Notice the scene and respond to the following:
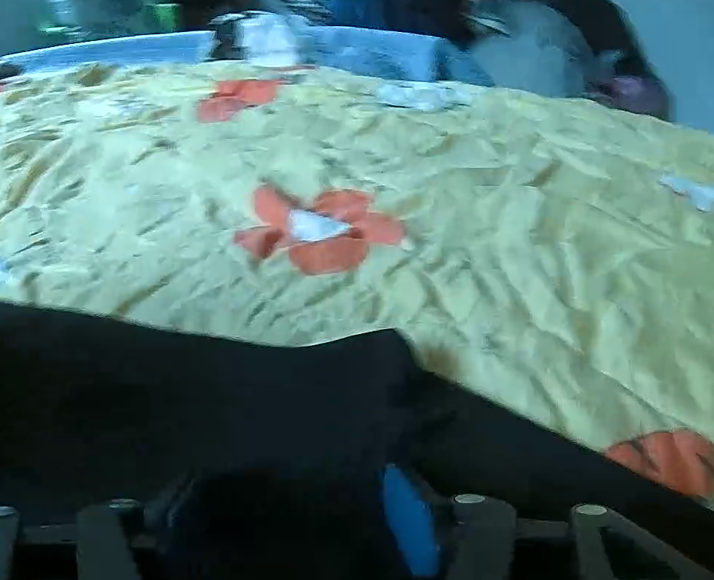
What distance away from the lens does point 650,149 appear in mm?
402

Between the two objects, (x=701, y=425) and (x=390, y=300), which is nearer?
(x=701, y=425)

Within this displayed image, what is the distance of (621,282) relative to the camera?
0.25 m

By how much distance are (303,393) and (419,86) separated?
479 mm

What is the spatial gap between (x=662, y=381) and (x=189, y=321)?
194mm

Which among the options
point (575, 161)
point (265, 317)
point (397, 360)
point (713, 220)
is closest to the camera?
point (397, 360)

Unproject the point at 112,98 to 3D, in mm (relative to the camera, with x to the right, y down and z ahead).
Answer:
(-281, -234, 587)

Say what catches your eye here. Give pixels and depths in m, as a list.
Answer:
- pants [153,385]: 0.157 m

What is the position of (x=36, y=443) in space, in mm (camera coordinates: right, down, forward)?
(-94, 44, 139)

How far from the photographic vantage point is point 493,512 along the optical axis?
8.7 centimetres

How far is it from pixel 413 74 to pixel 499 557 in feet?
2.87

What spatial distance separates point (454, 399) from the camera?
15.8 centimetres

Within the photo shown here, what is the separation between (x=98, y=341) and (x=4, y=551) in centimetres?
11.6

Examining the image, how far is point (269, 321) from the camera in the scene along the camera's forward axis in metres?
0.23

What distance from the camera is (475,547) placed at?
0.07 meters

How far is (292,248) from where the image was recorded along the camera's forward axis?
273 mm

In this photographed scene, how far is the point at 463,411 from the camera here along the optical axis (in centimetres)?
15.5

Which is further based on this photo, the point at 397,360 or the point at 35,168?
the point at 35,168
